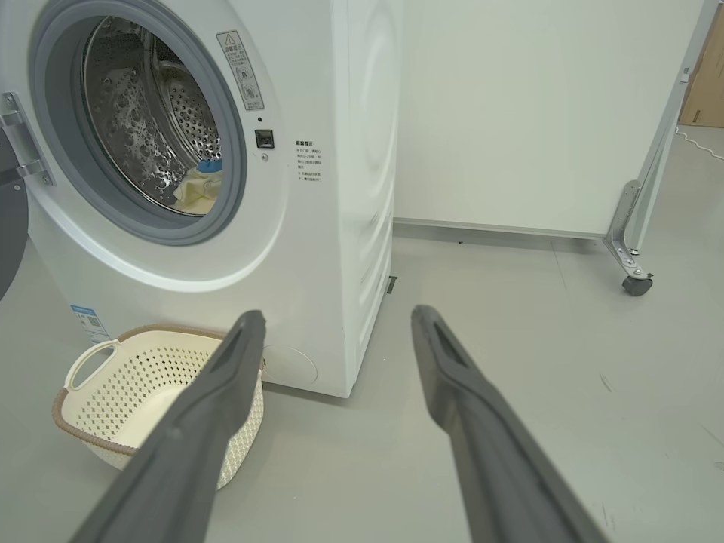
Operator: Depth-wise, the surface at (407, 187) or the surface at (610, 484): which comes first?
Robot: the surface at (610, 484)
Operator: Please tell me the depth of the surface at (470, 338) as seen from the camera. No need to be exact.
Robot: 836mm
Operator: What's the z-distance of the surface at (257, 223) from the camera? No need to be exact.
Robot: 518mm
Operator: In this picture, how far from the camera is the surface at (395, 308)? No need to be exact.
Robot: 922mm
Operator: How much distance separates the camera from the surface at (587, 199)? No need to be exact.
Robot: 1045mm
